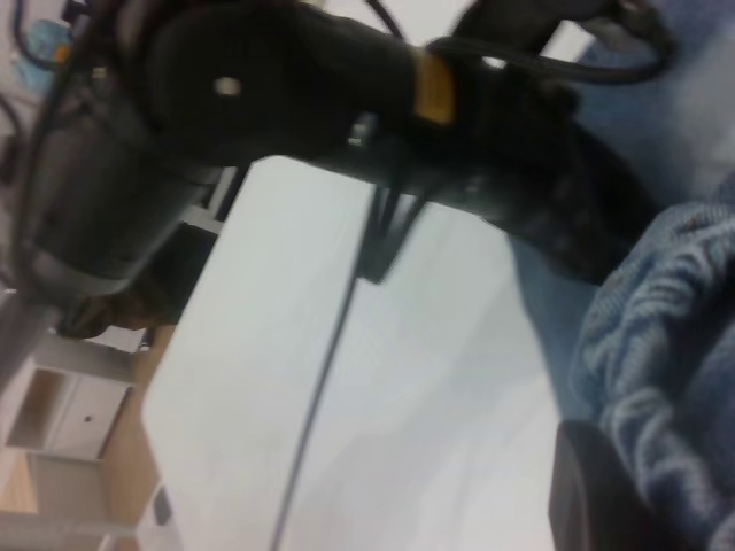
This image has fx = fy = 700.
How far off is point (291, 297) from whoever took this picture? Tell me briefly.
The distance between the lens and point (291, 297) is 68.2 centimetres.
point (369, 450) vs point (637, 118), which is further away
Tell me briefly.
Of point (369, 450) and point (637, 118), the camera is farther from point (369, 450).
Camera-to-point (281, 293) range? Tell me briefly.
The depth of point (281, 293) is 69.9 centimetres.
Between point (301, 98) and point (281, 293), how far is it? Tell me briefly.
The distance separating point (281, 293) and point (301, 98) is roughly 45.0 centimetres.
